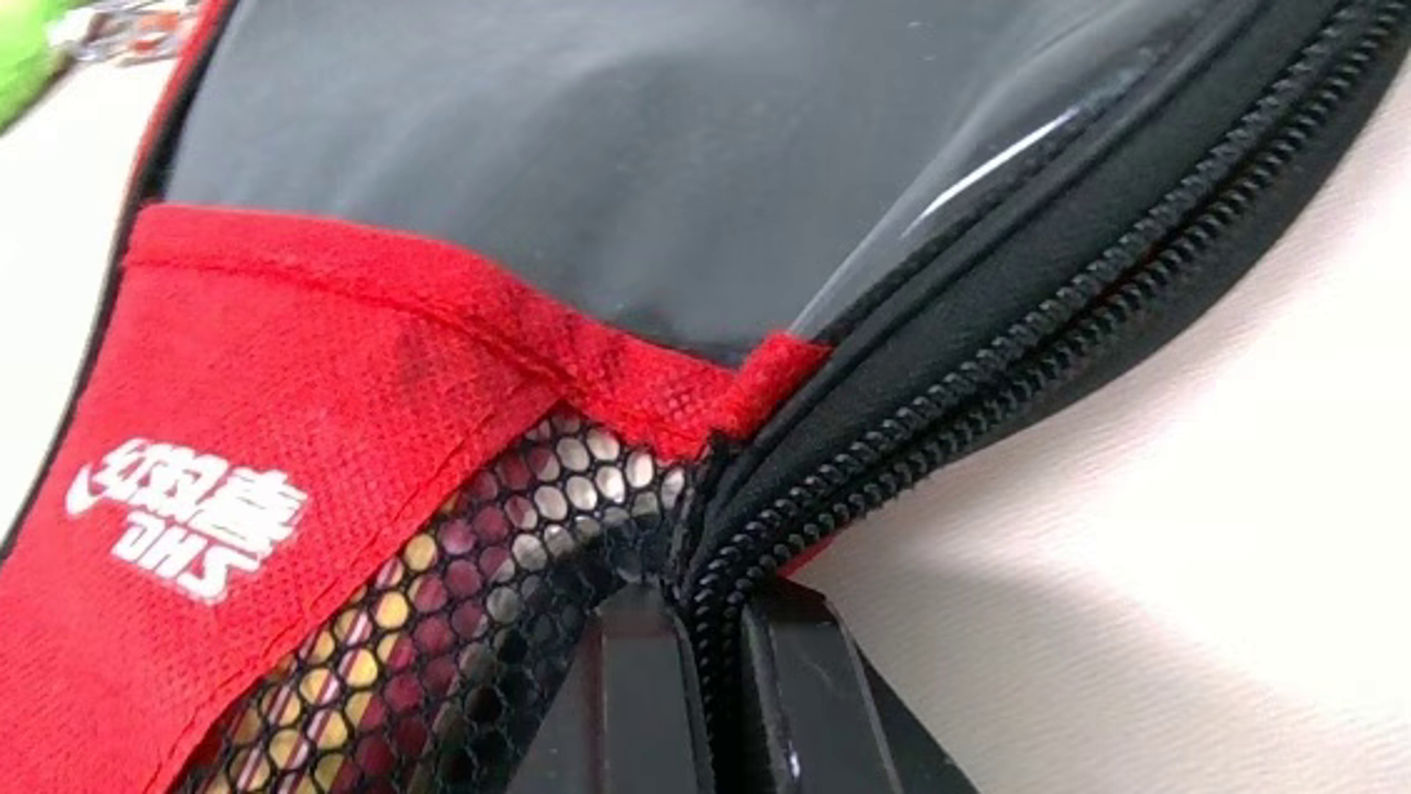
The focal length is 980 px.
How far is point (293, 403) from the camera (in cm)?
11.1
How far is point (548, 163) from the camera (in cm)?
11.8
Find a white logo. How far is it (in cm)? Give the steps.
Position in the image: (208, 518)
Edges: (150, 571), (209, 456)
Apparent span = sqrt((209 - 150)^2 + (571 - 456)^2) = 129 px
Physical span: about 1.5 cm
Distance = focal length * physical span / apparent span = 980 * 1.5 / 129 = 11.4 cm
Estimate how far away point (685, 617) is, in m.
0.083
